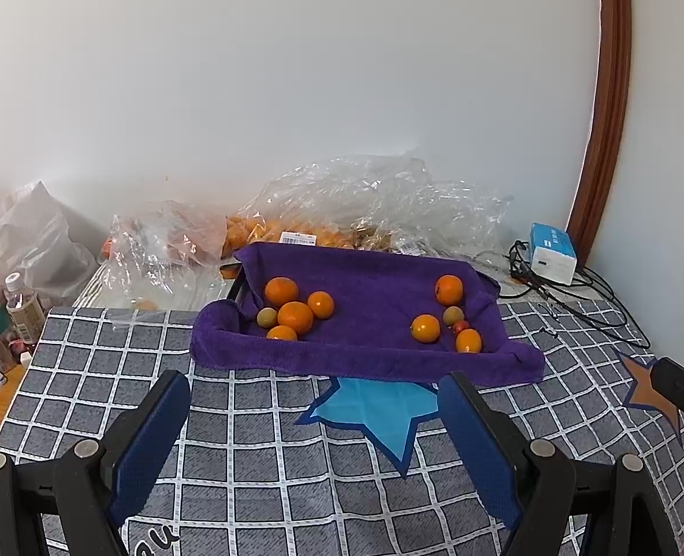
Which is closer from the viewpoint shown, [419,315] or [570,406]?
[570,406]

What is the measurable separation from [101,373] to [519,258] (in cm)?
70.0

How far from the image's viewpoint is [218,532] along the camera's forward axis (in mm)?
199

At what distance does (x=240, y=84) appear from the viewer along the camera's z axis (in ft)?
1.642

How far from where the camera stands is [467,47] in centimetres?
50.3

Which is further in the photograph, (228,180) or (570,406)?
(228,180)

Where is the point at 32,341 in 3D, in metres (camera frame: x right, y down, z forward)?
(-0.483, 0.102, 0.393)

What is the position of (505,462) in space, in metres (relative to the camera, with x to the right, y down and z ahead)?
(0.039, 0.043, 0.069)

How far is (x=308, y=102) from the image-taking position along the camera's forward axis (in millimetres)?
533

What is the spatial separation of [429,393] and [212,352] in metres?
0.226

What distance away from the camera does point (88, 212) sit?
56.4 centimetres

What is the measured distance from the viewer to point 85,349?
0.321 meters

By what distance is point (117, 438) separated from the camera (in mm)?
67

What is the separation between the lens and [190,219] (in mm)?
487

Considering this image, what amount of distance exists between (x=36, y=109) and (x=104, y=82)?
17.4 cm

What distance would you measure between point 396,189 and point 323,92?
0.205 m

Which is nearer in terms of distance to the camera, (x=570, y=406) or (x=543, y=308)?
(x=570, y=406)

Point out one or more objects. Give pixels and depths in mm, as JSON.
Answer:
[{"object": "small greenish fruit", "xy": [266, 318], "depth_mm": 390}, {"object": "purple towel", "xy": [371, 294], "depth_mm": 480}]
